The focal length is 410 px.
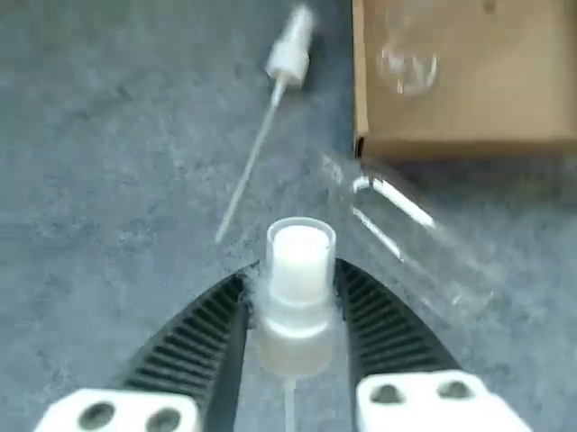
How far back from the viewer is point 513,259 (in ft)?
0.749

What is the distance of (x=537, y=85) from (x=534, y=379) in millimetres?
166

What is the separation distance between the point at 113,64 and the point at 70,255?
12.8cm

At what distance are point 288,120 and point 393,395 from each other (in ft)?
0.655

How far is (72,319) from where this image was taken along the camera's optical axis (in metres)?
0.254

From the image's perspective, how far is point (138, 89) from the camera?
0.879ft

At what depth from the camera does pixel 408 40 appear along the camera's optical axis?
0.250 m

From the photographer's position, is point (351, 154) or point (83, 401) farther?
point (351, 154)

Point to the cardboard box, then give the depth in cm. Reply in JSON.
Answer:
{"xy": [469, 100], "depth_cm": 24.2}

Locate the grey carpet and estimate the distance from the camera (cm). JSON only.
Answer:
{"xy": [109, 162], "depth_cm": 26.4}

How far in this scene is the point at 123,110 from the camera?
26.8 centimetres

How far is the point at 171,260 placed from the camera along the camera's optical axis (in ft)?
0.824

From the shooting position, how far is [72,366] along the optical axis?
0.249 metres

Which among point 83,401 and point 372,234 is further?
point 372,234

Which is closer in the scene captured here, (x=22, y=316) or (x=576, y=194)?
(x=576, y=194)

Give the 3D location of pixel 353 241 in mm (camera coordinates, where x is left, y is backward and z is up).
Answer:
(-39, -240, -15)

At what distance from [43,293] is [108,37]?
17.4cm

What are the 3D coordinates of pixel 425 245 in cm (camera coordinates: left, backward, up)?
(-7.9, -23.5, -1.7)

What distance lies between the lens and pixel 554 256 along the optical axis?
0.742 ft
